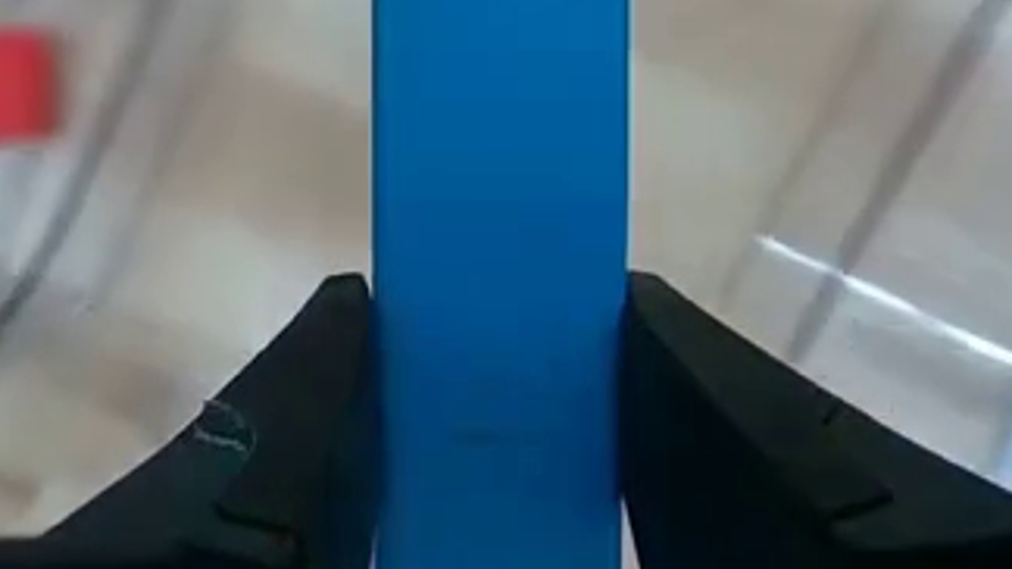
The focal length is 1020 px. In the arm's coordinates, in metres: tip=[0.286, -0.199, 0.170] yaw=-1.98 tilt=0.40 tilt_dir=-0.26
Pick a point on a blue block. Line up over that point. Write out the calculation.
Blue block: pixel (501, 226)
Going straight down, the gripper lands at: (510, 326)
Error right in the image ≈ -0.002 m
Error up in the image ≈ 0.011 m
Image right, in the arm's axes = (cos(yaw), sin(yaw)) = (cos(-1.98), sin(-1.98)) = (-0.398, -0.917)
Image up, in the arm's axes = (-sin(yaw), cos(yaw)) = (0.917, -0.398)
Move = error right × image right + error up × image up = -0.002 × (-0.398, -0.917) + 0.011 × (0.917, -0.398) = (0.011, -0.003) m
Goal = tip + move = (0.286, -0.199) + (0.011, -0.003) = (0.297, -0.202) m
Length of the move = √(0.011² + (-0.003)²) = 0.011 m
Lined up already (within 0.02 m)? 0.011 < 0.02, so yes
